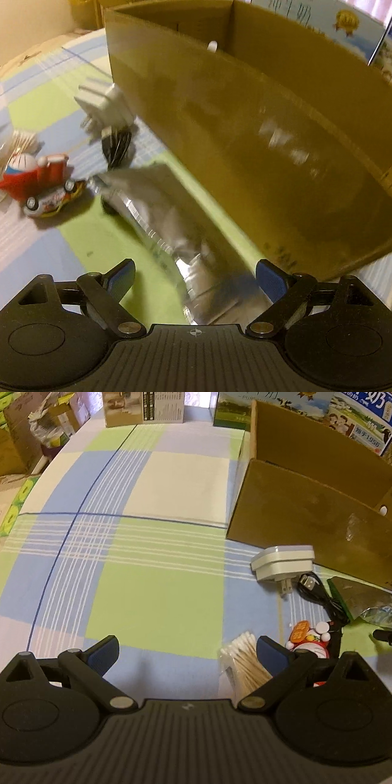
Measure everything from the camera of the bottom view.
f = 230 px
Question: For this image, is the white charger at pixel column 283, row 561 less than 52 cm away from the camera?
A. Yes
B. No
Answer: A

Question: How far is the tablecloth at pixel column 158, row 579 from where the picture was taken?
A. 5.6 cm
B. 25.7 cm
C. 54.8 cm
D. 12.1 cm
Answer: B

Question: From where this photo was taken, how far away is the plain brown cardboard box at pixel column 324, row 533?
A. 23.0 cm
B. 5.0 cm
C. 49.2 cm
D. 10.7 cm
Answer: A

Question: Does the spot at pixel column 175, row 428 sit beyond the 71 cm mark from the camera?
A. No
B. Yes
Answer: A

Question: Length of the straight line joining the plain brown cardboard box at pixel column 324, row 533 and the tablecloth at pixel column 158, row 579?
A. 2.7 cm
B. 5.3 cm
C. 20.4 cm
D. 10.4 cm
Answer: C

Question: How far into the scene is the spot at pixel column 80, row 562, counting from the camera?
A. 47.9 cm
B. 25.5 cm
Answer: B

